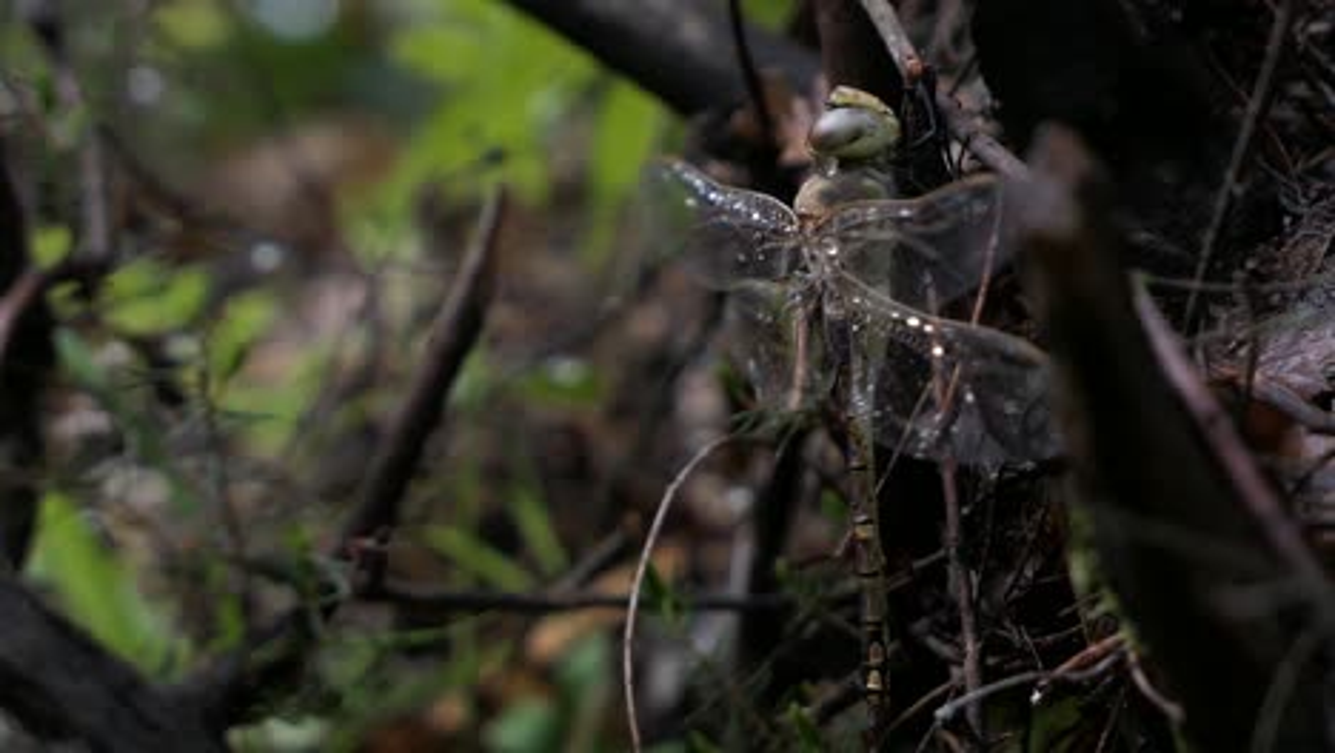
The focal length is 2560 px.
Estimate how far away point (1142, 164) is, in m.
0.283
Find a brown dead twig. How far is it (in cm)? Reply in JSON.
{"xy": [377, 492], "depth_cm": 33.2}
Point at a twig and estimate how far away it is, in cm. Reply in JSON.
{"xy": [560, 600], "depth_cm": 32.6}
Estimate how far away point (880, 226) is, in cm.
26.8
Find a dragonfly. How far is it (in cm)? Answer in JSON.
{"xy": [868, 318], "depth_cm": 27.5}
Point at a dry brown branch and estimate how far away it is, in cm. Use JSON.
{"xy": [432, 380], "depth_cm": 33.4}
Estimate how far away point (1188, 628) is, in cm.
21.0
